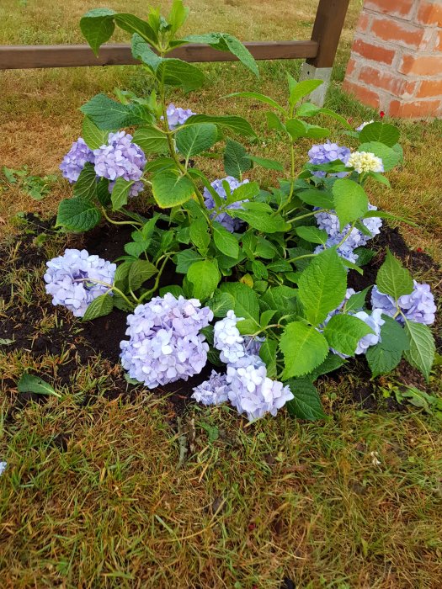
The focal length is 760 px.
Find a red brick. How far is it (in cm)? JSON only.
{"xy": [387, 81], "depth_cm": 272.0}
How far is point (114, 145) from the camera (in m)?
1.50
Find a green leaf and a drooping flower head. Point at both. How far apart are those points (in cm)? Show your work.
Green leaf: pixel (322, 286), depth ≈ 130.2 cm
Drooping flower head: pixel (166, 340), depth ≈ 129.8 cm
Difference across the image ≈ 28.3 cm
Depth difference = 130.2 - 129.8 = 0.4 cm
Distance = sqrt(difference across the image^2 + depth difference^2) = sqrt(28.3^2 + 0.4^2) = 28.3 cm
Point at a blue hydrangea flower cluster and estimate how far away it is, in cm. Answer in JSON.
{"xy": [242, 374], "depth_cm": 129.3}
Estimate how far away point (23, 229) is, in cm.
175.5
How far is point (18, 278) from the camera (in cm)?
158.6
